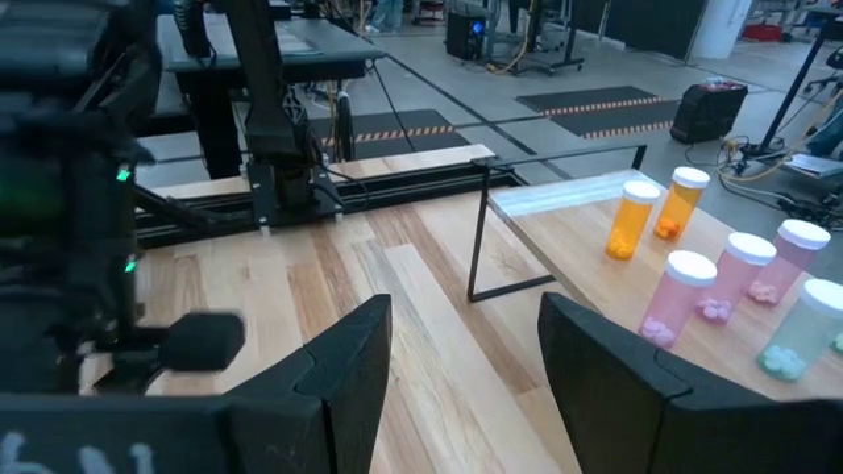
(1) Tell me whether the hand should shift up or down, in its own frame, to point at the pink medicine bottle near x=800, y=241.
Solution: Down.
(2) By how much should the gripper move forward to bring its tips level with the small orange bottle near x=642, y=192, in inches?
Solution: 8.7 in.
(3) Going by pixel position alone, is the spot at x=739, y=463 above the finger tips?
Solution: No.
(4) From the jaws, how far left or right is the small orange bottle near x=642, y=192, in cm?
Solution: 15.2 cm to the right.
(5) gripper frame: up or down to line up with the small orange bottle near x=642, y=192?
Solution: Down.
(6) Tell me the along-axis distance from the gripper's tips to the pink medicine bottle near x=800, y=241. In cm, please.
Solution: 16.9 cm.
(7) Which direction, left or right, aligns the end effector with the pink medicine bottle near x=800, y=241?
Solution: Right.
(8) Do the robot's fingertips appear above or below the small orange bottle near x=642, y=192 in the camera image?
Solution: Below.
